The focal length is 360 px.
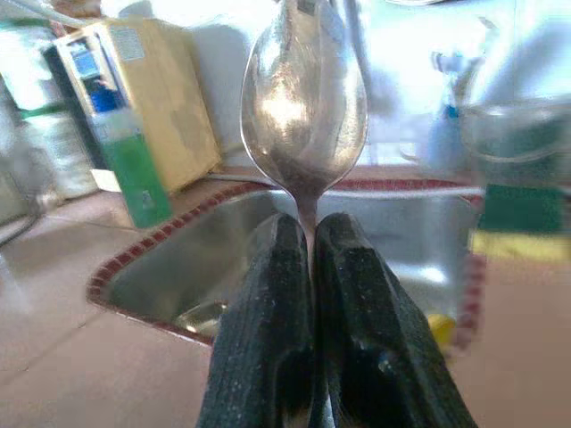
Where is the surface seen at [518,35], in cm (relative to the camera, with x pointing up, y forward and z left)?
(19.9, 41.0, -26.6)

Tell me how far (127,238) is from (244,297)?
497mm

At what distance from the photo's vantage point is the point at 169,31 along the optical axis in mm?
591

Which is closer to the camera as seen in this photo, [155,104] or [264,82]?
[264,82]

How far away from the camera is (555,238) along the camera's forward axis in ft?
0.91

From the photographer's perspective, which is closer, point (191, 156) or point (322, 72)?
point (322, 72)

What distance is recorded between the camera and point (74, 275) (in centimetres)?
43.7

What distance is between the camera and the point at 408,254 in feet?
1.68

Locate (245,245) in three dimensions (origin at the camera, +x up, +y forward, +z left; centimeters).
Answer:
(-6.3, 62.5, 6.9)

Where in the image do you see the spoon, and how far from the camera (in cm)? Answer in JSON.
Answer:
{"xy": [304, 99], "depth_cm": 11.5}

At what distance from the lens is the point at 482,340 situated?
8.98 inches

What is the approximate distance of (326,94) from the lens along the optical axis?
0.380 ft

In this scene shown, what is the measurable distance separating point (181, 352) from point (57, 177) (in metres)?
0.65

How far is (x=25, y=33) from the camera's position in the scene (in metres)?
0.67

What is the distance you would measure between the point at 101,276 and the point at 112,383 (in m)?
0.20

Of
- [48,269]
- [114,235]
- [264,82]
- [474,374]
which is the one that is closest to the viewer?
[264,82]

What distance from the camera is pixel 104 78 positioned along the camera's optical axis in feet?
1.81

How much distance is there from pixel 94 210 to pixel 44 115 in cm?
23.7
